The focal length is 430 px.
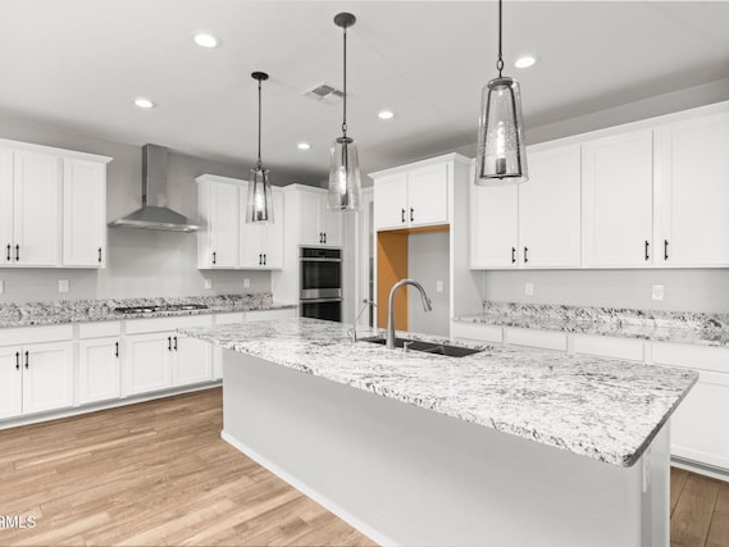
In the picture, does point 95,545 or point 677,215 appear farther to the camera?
point 677,215

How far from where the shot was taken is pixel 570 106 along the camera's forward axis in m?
3.59

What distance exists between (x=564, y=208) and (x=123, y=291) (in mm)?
4406

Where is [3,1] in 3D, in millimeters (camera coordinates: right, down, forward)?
(-1856, -1394, 2140)

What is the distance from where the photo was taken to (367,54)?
2720 mm

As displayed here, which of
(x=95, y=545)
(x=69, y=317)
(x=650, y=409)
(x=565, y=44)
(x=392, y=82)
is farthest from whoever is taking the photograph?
(x=69, y=317)

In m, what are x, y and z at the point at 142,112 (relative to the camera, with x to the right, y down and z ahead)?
(-1.91, -1.39, 3.63)

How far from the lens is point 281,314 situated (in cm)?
523

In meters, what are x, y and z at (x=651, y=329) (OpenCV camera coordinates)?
(2.13, 0.42, 3.23)

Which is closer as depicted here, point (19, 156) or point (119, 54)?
point (119, 54)

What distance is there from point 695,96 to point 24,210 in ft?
18.0

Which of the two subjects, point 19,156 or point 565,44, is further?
point 19,156

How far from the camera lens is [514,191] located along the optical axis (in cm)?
389

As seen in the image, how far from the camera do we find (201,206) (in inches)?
195

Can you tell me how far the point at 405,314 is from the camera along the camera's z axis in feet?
17.1

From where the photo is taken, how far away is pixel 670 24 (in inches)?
95.5

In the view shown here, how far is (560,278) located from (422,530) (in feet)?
8.99

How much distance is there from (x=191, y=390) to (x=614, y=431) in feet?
14.6

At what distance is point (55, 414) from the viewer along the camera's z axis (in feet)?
12.2

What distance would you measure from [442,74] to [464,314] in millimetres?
2171

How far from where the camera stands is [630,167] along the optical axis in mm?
3263

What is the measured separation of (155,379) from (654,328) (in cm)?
444

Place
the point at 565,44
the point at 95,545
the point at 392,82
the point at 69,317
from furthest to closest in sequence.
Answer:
the point at 69,317, the point at 392,82, the point at 565,44, the point at 95,545
